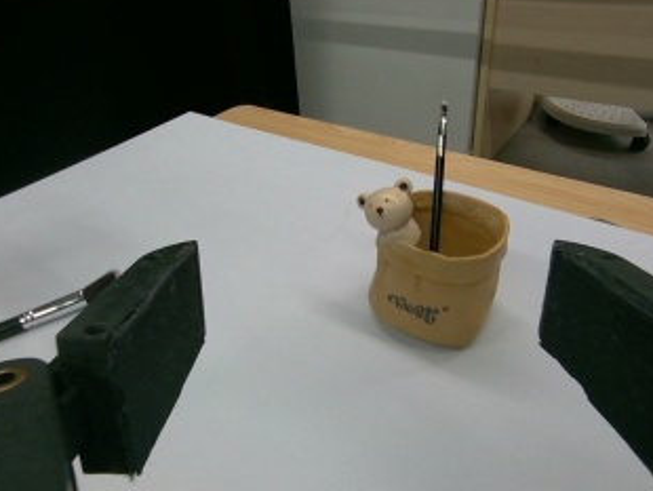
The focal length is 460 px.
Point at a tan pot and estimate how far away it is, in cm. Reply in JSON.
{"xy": [432, 287], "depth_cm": 26.3}
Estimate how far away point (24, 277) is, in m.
0.391
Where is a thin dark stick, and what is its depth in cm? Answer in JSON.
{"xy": [437, 201], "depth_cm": 29.5}
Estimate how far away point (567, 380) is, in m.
0.268
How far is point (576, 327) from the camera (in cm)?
8.8
